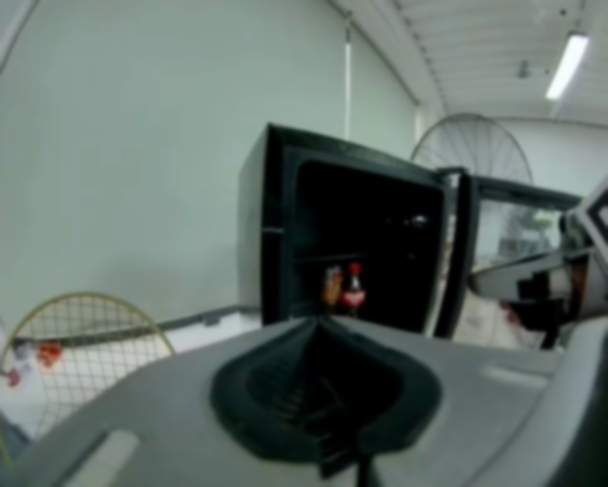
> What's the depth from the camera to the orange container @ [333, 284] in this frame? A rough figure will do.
554 millimeters
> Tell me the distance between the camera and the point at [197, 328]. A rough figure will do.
764 millimeters
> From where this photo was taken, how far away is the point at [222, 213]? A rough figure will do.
735 millimeters
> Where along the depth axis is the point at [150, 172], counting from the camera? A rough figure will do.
523 millimeters
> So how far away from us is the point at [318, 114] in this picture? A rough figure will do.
924 millimeters
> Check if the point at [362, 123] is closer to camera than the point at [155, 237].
no
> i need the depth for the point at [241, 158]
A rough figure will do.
725 millimeters
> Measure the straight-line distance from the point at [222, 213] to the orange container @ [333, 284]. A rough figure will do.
513 millimeters
